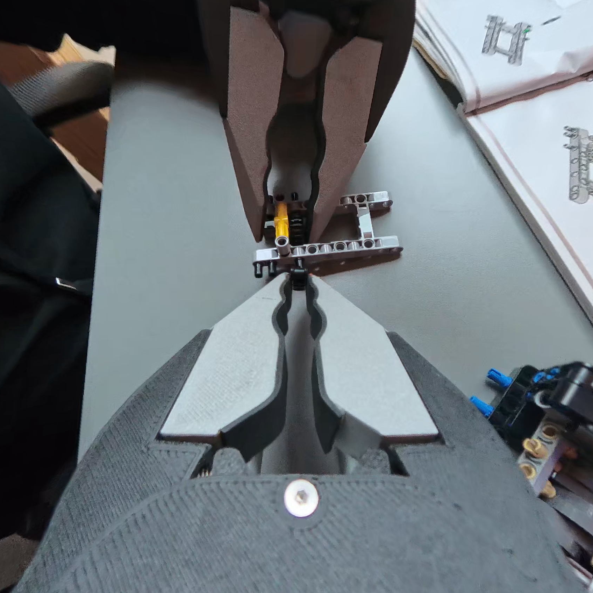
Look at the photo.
Prompt: quick q: the spot at column 22, row 81 farther from cam than the spot at column 508, row 114? Write 1 for yes and 0 for no.
Response: 1

Prompt: quick q: the spot at column 552, row 271 farther from cam than the spot at column 76, row 75? Write 1 for yes and 0 for no.
Response: 0

Prompt: quick q: the spot at column 186, row 324 farther from cam than the spot at column 300, row 161? Write 1 for yes and 0 for no.
Response: 0

Prompt: i need the depth for the spot at column 47, row 498
Use centimeters.
Response: 26.1 cm

Prompt: What's the length of the vector from the spot at column 22, row 81 to the spot at column 508, row 114 in centimeters?
Response: 52.1 cm

